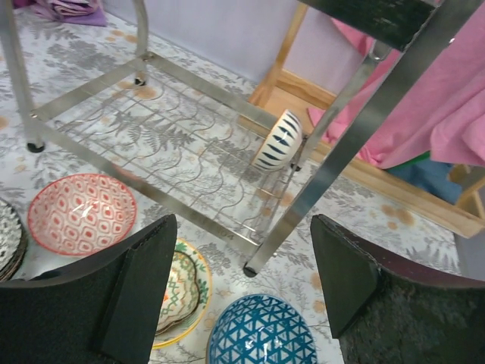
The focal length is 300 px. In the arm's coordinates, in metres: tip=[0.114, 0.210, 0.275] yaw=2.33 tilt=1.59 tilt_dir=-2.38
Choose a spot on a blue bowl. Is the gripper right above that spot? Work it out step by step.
Blue bowl: pixel (261, 333)
Spot straight below the gripper: (187, 330)
Gap right in the picture ≈ 0.081 m
Gap up in the picture ≈ 0.005 m
Picture right, in the arm's axes = (cos(yaw), sin(yaw)) = (cos(2.33), sin(2.33)) = (-0.688, 0.725)
Picture up, in the arm's axes = (-sin(yaw), cos(yaw)) = (-0.725, -0.688)
Move = gap right · picture right + gap up · picture up = 0.081 · (-0.688, 0.725) + 0.005 · (-0.725, -0.688) = (-0.059, 0.055) m
New position = tip + move = (0.114, 0.210) + (-0.059, 0.055) = (0.055, 0.265) m
Distance to move = √((-0.059)² + 0.055²) = 0.081 m
Lined up (within 0.02 m)? 0.081 ≥ 0.02, so no
